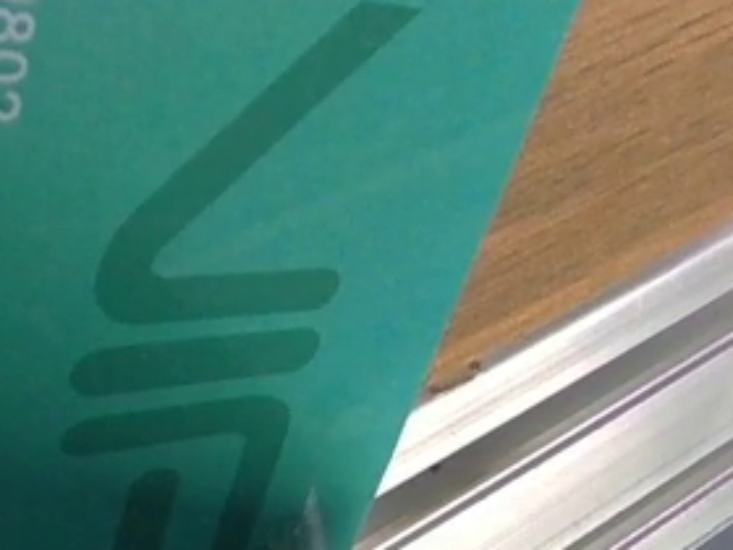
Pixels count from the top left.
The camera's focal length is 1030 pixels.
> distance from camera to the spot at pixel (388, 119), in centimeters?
7.1
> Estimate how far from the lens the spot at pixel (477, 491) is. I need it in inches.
4.3
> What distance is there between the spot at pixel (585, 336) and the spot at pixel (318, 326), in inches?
1.5
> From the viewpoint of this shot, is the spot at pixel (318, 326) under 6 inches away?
yes
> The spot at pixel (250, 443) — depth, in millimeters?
82
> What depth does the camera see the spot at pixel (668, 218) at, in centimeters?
10.2
